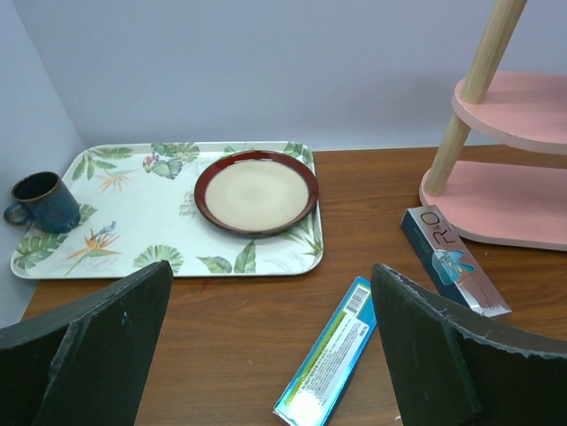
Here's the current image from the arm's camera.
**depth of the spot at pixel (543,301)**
45.9 centimeters

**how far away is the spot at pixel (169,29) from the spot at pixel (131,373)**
57.6 centimeters

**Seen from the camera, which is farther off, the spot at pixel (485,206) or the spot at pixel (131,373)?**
the spot at pixel (485,206)

